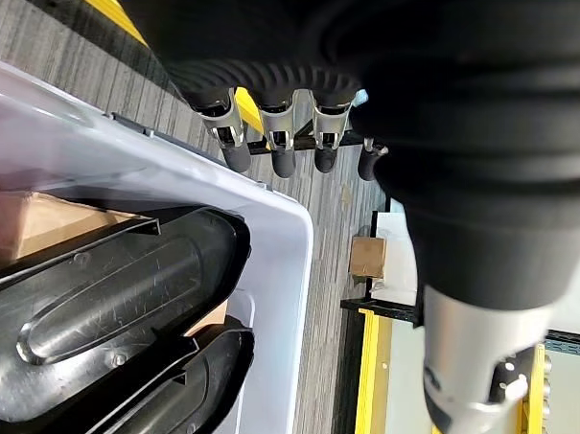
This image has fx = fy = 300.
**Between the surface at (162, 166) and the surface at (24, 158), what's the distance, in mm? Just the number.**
73

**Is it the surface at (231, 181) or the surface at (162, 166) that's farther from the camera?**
surface at (231, 181)

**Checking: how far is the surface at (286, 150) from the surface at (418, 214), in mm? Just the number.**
126

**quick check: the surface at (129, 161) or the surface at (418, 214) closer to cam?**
surface at (418, 214)

